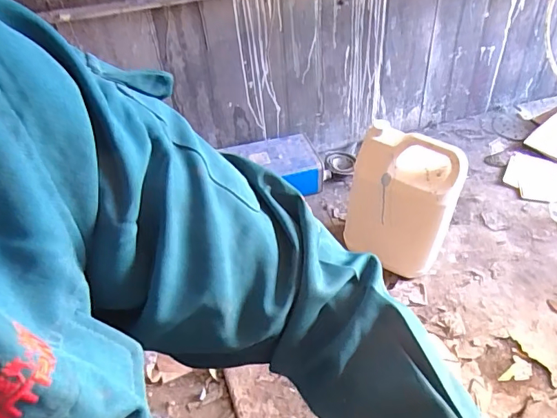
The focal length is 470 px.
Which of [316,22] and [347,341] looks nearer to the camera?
[347,341]

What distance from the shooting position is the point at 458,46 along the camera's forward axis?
1391mm

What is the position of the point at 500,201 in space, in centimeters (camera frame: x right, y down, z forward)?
(63.9, -2.1, 128.1)

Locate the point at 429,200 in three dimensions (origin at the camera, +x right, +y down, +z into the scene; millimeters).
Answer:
(307, -17, 923)

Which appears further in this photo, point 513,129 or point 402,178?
point 513,129

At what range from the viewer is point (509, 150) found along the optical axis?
4.685 feet

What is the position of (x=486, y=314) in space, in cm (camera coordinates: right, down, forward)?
(46.8, 23.9, 100.5)

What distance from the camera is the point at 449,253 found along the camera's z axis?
45.18 inches

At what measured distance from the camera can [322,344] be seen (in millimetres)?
310

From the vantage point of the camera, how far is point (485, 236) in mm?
1191

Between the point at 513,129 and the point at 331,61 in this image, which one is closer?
the point at 331,61

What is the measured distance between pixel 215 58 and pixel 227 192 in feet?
3.22

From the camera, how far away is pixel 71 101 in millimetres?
213

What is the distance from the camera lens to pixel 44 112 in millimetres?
208

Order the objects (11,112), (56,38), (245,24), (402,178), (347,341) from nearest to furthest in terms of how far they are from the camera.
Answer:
(11,112)
(56,38)
(347,341)
(402,178)
(245,24)

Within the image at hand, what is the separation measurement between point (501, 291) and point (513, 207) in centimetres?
32.4

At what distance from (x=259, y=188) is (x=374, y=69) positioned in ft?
3.73

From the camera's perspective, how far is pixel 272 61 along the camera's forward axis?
125.2 centimetres

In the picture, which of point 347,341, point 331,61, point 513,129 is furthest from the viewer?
point 513,129

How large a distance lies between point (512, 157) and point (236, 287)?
1360mm

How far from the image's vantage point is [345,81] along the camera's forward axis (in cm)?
135.6

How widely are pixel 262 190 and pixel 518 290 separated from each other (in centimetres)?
95.2

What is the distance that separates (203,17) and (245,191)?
91.3cm
